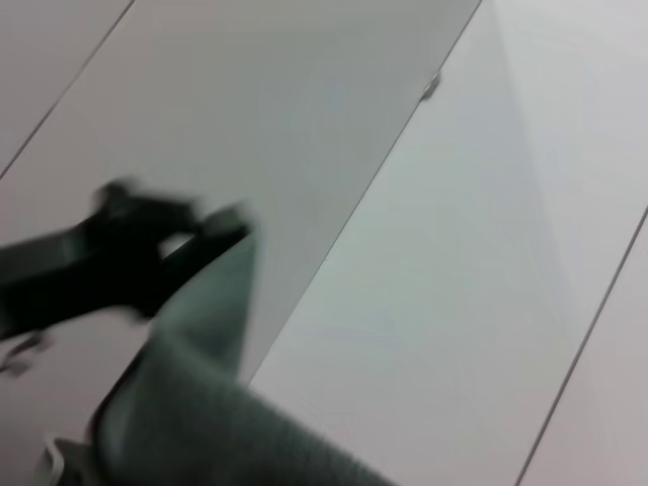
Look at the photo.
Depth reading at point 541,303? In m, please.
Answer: 0.650
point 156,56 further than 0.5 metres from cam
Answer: Yes
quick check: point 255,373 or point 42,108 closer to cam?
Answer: point 42,108
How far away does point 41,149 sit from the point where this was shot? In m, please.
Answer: 0.632
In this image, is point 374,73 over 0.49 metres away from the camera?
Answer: Yes
